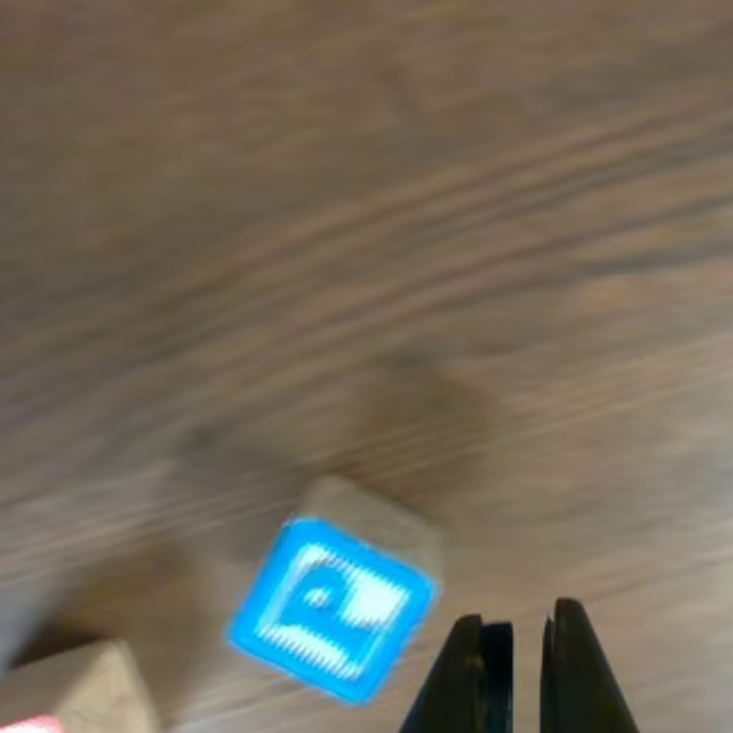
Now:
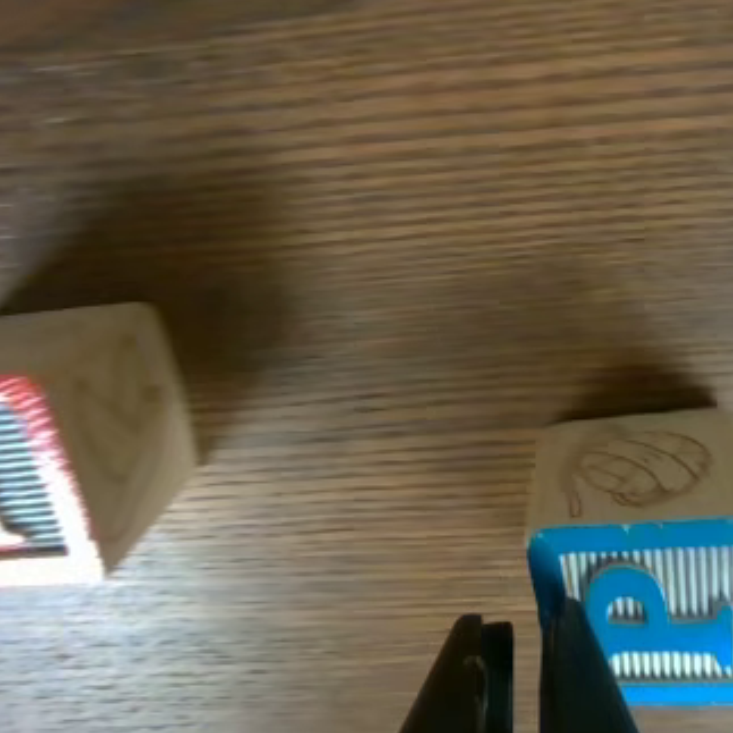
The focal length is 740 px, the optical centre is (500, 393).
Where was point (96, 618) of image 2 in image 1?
out of view
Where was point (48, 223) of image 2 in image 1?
[41, 601]
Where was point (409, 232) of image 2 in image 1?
hidden
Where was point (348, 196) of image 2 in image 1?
[232, 544]
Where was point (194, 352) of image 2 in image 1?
[148, 664]
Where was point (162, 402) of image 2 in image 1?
[131, 704]
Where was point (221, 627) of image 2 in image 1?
out of view
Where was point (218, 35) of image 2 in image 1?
[136, 471]
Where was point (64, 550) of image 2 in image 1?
out of view
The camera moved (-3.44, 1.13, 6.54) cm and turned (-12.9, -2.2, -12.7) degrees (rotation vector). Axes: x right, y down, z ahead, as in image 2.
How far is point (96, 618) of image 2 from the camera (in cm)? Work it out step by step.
Same point in image 1: out of view, so can't triangulate
Estimated depth ≈ 13.9 cm
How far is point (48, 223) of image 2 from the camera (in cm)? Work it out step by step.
Same point in image 1: (41, 601)
Lens distortion: small
With the camera's turn undone = (41, 601) rotated by (12.9, 2.2, 12.7) degrees = (74, 331)
Disparity in y = 331 − 223 = 108 px
Pixels from centre = 331 − 393 = -62 px
Depth = (focal length × move down − pixels from centre × move ahead) ÷ disparity = (740 × 1.13 − (-62) × 6.54) ÷ 108 = (836.2 − (-405.48)) ÷ 108 = 1241.68 ÷ 108 = 11.5 cm
